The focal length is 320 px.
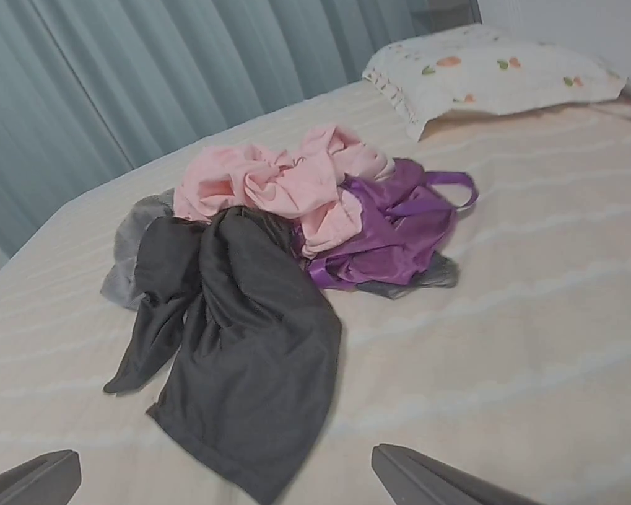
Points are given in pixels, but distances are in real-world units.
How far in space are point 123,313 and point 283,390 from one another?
291 mm

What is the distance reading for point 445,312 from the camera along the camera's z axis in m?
0.271

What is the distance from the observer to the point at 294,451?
0.196m

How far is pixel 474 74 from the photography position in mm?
548

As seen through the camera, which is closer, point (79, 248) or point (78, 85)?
point (79, 248)

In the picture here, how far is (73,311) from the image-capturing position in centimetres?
43.1

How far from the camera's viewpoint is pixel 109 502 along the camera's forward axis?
0.580 feet

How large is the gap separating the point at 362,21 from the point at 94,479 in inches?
65.54

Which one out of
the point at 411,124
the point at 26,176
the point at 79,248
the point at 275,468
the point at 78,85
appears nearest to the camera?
the point at 275,468

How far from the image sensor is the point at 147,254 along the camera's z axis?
331mm

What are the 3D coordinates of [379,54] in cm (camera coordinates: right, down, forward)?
(23.0, -62.3, 98.1)

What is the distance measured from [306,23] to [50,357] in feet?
4.861

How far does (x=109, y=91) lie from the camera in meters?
1.311

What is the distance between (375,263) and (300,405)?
14.9cm

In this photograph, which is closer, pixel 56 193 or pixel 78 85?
pixel 78 85

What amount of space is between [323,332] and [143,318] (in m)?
0.213

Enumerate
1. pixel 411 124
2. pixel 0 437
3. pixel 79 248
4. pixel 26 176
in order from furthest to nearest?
pixel 26 176, pixel 79 248, pixel 411 124, pixel 0 437

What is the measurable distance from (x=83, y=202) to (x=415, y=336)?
1.409 meters

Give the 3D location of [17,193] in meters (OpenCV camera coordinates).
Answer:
(-1.976, -0.487, 1.568)

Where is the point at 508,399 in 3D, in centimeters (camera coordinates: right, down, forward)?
(13.7, 9.3, 19.9)

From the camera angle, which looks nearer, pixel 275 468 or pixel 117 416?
pixel 275 468

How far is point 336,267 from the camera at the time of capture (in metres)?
0.327

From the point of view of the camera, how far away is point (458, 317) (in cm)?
26.4
